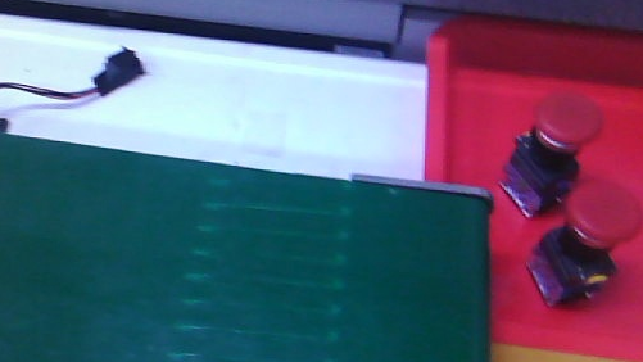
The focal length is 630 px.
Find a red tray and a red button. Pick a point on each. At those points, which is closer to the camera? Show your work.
Red tray: pixel (493, 67), depth: about 48.8 cm
Red button: pixel (603, 212), depth: about 33.5 cm
Compare the depths: 33.5 < 48.8
Closer: red button
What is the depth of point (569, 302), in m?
0.39
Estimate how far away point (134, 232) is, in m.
0.34
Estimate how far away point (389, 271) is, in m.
0.33
